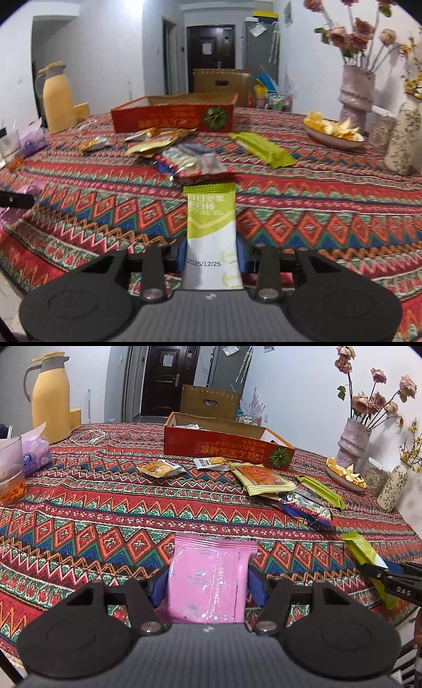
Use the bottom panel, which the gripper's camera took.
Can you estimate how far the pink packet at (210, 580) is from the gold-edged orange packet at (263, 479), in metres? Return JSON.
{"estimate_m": 0.264}
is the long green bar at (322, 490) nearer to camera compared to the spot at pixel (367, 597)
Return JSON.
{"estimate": false}
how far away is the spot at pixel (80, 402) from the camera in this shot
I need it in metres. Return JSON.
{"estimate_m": 1.970}
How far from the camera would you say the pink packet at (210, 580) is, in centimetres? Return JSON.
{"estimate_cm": 13.2}
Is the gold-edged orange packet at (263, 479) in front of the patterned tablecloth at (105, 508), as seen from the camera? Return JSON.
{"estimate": false}
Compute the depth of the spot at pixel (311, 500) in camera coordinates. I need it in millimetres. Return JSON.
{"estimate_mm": 318}
